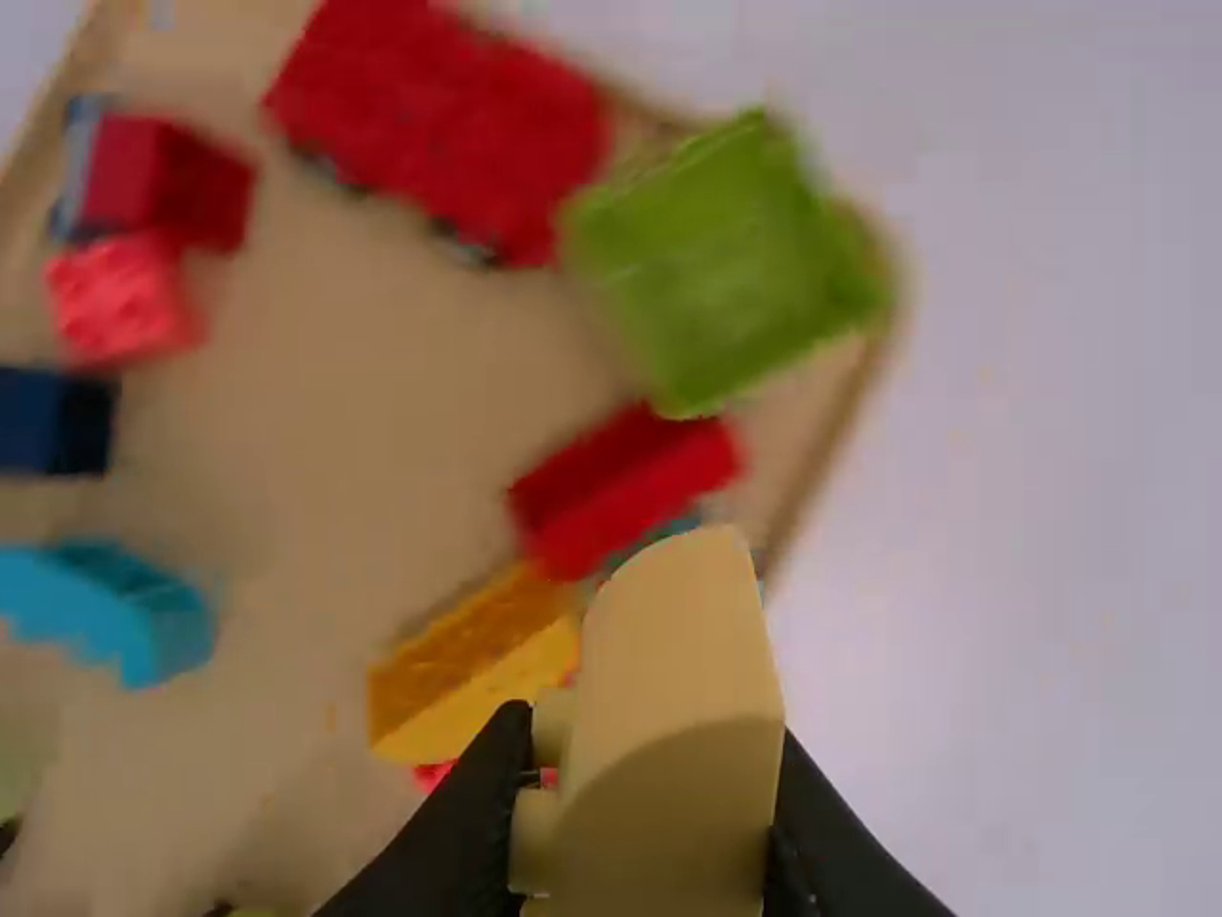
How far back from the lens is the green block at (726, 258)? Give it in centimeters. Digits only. 20.1
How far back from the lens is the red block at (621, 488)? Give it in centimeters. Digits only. 19.7
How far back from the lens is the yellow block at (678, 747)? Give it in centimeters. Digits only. 6.2
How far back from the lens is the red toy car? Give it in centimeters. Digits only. 20.6
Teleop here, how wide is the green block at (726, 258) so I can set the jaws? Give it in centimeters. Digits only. 6.6
